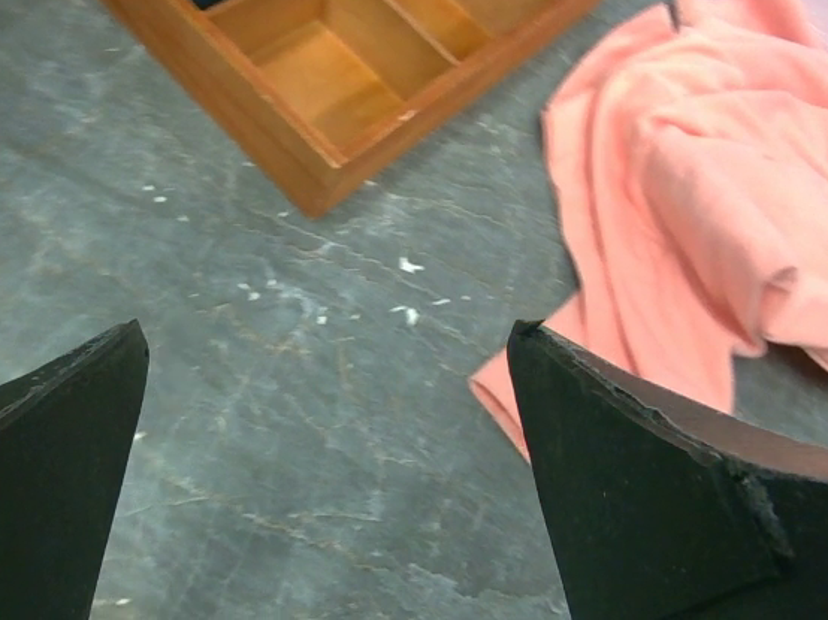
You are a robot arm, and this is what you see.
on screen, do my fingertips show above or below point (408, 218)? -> below
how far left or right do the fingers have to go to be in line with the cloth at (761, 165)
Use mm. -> 218 mm to the right
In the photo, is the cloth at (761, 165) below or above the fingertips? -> above
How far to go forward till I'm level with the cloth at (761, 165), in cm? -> 16.2 cm
